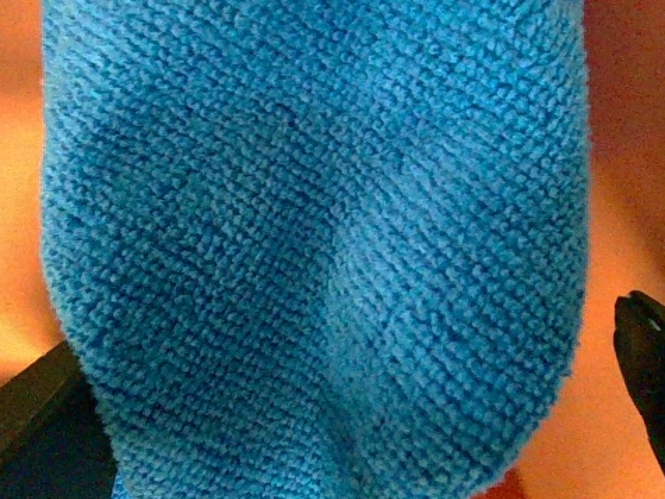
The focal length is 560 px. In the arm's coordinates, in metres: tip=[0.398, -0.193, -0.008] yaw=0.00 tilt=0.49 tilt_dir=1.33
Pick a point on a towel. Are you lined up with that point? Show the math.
Towel: at (313, 175)
Where the gripper would land: (370, 306)
Offset right in the image ≈ -0.013 m
Offset up in the image ≈ 0.024 m
Image right, in the arm's axes = (cos(yaw), sin(yaw)) = (cos(0.00), sin(0.00)) = (1.000, 0.000)
Image up, in the arm's axes = (-sin(yaw), cos(yaw)) = (0.000, 1.000)
Move = offset right × image right + offset up × image up = -0.013 × (1.000, 0.000) + 0.024 × (0.000, 1.000) = (-0.013, 0.024) m
Target = tip + move = (0.398, -0.193) + (-0.013, 0.024) = (0.385, -0.169) m
Distance to move = √((-0.013)² + 0.024²) = 0.027 m
Lined up (within 0.02 m)? 0.027 ≥ 0.02, so no
